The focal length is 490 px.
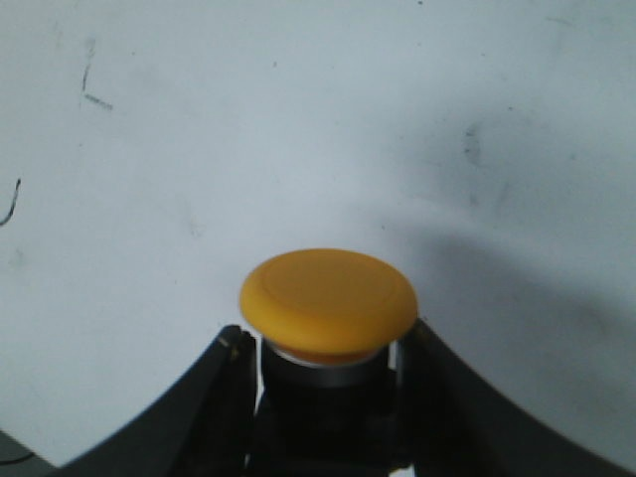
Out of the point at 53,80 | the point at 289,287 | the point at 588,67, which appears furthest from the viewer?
the point at 53,80

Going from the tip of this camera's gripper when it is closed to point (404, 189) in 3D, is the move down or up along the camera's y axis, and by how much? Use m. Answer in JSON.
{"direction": "up", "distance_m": 0.048}

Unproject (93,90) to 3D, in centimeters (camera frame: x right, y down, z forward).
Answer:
(-10.9, -6.7, 24.4)

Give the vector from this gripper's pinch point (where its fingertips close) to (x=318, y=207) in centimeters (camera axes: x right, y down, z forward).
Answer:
(-0.1, -4.1, 10.4)

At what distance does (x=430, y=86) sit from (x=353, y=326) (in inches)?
5.48

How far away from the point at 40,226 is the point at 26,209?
0.01m

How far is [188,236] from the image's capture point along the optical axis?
9.45 inches

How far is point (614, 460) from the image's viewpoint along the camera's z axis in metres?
0.20

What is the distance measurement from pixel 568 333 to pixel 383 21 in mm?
149

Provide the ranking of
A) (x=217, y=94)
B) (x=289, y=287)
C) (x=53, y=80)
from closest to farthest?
(x=289, y=287) → (x=217, y=94) → (x=53, y=80)

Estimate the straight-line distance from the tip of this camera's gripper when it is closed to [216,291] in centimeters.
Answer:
13.4

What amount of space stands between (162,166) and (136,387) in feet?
0.38

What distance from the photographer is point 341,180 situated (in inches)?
8.54

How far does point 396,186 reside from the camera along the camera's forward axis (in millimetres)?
211

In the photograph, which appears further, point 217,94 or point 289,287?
point 217,94

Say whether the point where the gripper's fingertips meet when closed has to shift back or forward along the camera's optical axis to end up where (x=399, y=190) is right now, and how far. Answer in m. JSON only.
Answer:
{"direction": "forward", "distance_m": 0.095}

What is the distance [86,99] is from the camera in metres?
0.24

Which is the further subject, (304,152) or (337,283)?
(304,152)

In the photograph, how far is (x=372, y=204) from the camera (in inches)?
8.46

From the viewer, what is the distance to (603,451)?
0.666 ft

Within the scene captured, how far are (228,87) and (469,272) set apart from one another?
0.444ft

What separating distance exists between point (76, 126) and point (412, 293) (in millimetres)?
210

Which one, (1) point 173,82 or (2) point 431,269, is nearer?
(2) point 431,269

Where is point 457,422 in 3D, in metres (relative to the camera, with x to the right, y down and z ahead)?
(0.021, 0.029, 0.073)

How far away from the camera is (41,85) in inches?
9.89

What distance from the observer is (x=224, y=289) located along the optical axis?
23.9 centimetres

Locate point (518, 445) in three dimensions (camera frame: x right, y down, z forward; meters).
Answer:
(0.027, 0.029, 0.066)
